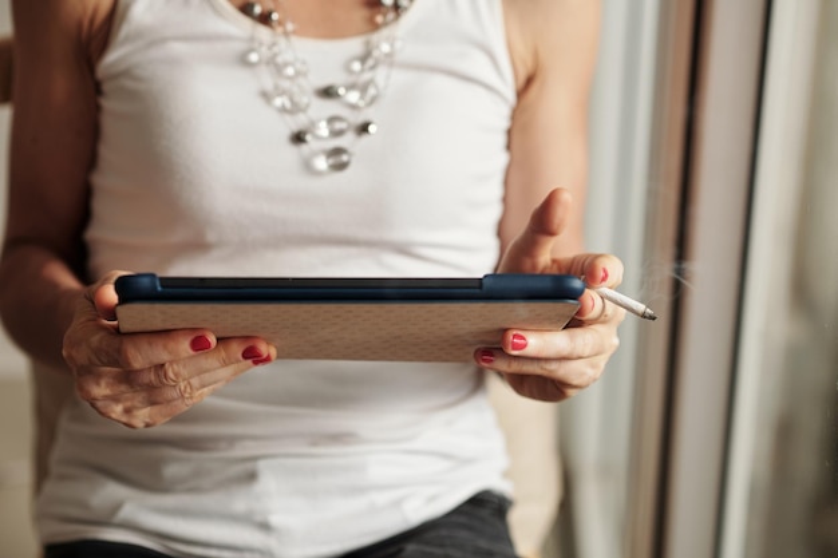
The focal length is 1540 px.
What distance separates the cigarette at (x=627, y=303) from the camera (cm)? 84.7cm
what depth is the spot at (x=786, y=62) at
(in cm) 90.1cm
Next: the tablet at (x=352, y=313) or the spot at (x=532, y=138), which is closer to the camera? the tablet at (x=352, y=313)
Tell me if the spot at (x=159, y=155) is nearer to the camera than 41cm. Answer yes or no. no
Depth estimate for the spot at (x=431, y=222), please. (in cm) 98.3cm
